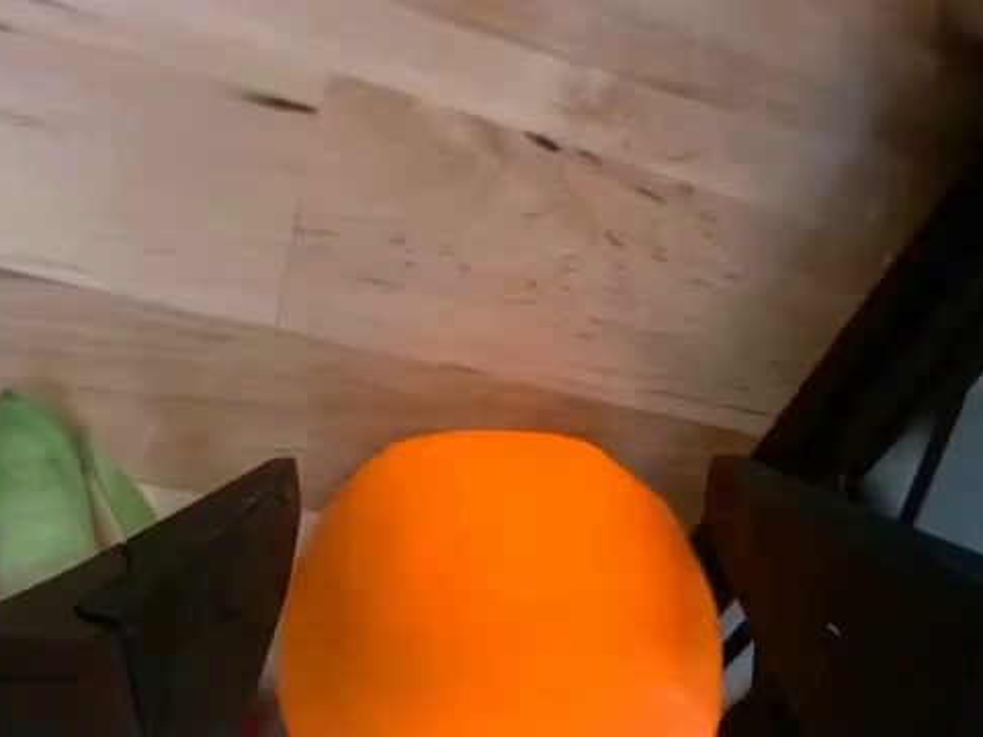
Query: Sideways move to line up with the round orange toy fruit near (500, 613), please.
Result: left 3 millimeters
Query: What's the camera depth reading for the round orange toy fruit near (500, 613)?
Result: 96 millimeters
Query: Robot, how far up or down in your own frame do you need to shift to line up with the round orange toy fruit near (500, 613)?
Result: down 12 millimeters
